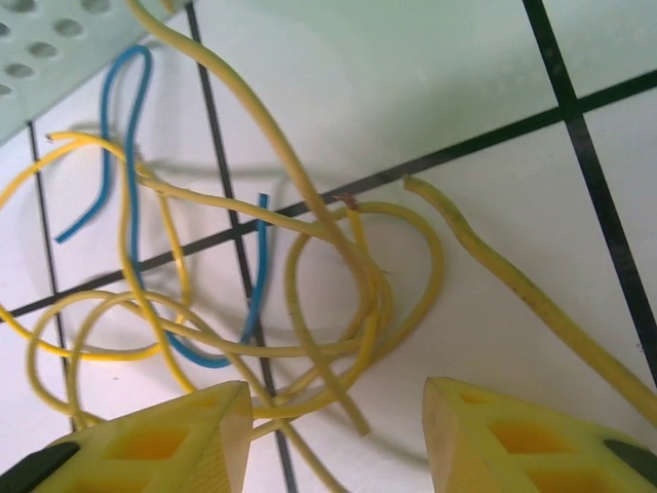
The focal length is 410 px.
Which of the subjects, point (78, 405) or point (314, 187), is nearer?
point (314, 187)

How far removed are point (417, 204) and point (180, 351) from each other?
9.4cm

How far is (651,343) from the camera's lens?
8.7cm

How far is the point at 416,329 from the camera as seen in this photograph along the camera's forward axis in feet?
0.356

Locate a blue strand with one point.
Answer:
[128,154]

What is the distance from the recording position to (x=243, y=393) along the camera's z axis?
8.9 cm

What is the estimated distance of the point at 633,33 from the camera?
90mm

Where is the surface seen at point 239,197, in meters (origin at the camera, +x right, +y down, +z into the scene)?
(-0.029, -0.018, 0.134)

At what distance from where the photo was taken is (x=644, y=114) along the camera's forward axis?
8.9 centimetres

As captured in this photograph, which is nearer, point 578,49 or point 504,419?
point 504,419

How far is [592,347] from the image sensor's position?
0.092 meters

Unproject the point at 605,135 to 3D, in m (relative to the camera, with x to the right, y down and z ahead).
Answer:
(0.063, -0.026, 0.092)

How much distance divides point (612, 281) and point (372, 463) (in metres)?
0.077

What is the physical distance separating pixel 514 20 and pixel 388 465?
0.121 meters

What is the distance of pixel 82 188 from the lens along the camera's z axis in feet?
0.552

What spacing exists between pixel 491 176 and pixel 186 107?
0.107 metres

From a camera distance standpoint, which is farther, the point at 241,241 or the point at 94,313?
the point at 94,313

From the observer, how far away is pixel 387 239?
113 millimetres

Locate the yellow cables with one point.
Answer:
[355,277]
